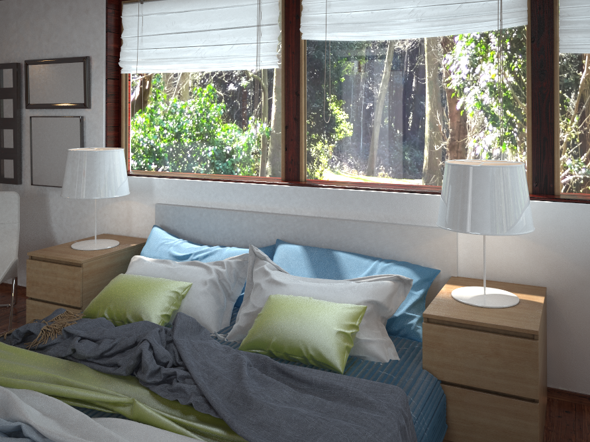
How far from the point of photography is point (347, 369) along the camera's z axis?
8.03 feet

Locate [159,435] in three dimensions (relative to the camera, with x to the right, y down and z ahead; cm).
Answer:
(-40, 62, 187)

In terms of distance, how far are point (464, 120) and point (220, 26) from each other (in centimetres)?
159

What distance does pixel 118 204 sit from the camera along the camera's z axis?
390 centimetres

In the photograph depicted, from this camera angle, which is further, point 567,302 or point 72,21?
point 72,21

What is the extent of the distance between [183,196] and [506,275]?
1.92 m

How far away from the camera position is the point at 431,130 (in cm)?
305

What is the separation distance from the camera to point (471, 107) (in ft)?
9.64

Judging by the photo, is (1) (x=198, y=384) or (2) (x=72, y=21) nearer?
(1) (x=198, y=384)

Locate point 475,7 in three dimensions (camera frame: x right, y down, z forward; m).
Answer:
(0.92, -1.06, 2.78)

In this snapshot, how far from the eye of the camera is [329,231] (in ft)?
10.5

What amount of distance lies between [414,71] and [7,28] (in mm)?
3097

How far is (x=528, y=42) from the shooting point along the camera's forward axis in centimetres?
274

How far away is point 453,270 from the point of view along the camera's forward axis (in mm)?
2948

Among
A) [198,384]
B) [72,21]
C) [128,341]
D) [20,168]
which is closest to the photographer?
[198,384]

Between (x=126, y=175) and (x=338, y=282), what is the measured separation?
1555 millimetres

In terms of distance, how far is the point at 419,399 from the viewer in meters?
2.26

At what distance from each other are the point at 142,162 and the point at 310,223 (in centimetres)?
138

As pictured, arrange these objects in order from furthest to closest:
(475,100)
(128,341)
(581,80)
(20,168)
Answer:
(20,168) > (475,100) > (581,80) > (128,341)

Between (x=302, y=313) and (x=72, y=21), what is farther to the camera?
(x=72, y=21)

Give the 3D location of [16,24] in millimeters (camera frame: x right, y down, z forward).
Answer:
(-2086, -1444, 4103)

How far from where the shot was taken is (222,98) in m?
3.58

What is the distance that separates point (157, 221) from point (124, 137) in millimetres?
694
